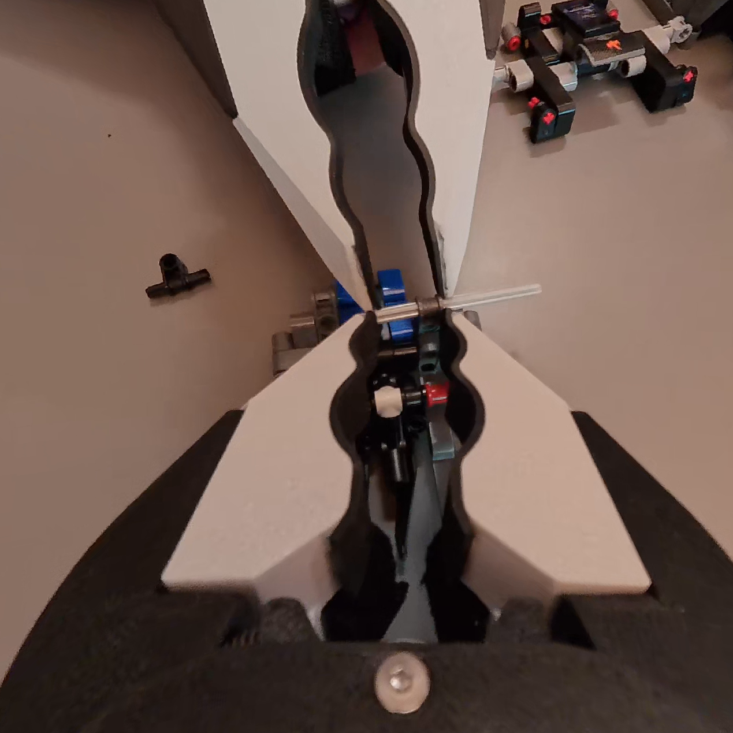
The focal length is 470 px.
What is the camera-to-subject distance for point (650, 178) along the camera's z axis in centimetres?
18.7

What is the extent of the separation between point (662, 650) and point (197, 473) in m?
0.07

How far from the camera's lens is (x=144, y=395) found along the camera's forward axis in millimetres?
180

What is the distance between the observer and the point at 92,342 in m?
0.19

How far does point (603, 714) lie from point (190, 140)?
0.24m

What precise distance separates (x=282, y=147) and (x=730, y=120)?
20.3 cm

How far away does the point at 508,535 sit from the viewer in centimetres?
6.8

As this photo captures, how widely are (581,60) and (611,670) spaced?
223mm

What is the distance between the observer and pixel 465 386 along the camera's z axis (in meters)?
0.10

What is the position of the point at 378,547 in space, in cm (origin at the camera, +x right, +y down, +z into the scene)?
(0.5, 5.9, 15.3)

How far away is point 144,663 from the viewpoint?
0.06 m

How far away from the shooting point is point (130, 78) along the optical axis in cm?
23.2

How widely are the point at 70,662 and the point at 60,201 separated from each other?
20.9 cm

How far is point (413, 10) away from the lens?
11.4cm

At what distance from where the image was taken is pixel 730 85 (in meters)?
0.20

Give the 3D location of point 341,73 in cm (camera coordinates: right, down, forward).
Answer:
(-1.0, -13.2, 20.8)

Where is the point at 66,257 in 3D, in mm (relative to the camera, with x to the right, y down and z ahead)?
(-121, -45, 202)
